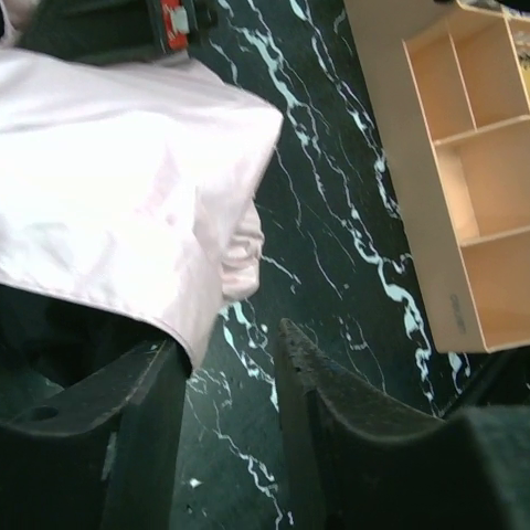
If I'm looking through this camera, how far away is the pink fabric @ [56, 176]?
Answer:
Around 12.8 centimeters
Right or left: which way to slide the gripper toward the pink fabric?
Answer:
Left
